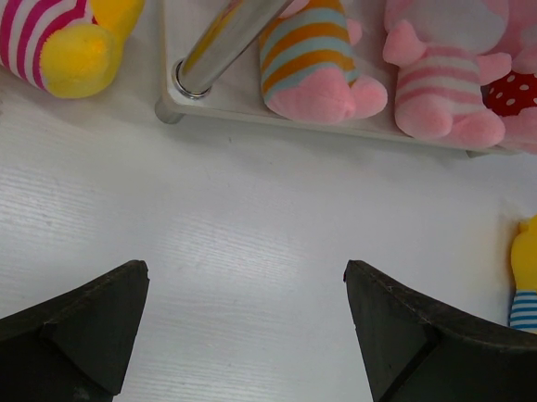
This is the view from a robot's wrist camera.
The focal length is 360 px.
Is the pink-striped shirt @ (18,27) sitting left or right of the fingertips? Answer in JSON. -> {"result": "left"}
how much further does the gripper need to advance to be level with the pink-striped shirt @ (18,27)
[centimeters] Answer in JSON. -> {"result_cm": 14.6}
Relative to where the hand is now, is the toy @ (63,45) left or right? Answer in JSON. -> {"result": "left"}
